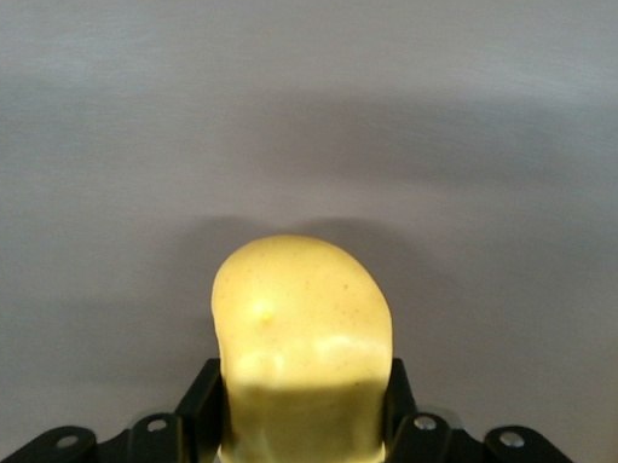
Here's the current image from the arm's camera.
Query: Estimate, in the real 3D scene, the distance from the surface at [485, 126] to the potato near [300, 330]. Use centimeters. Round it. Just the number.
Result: 9
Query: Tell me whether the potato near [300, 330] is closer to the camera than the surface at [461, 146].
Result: Yes.
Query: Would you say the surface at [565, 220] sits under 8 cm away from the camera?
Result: No.
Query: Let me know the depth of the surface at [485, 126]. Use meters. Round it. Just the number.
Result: 0.16
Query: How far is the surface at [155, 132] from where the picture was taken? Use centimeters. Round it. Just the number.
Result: 16
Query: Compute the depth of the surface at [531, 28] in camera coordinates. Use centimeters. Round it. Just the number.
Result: 15
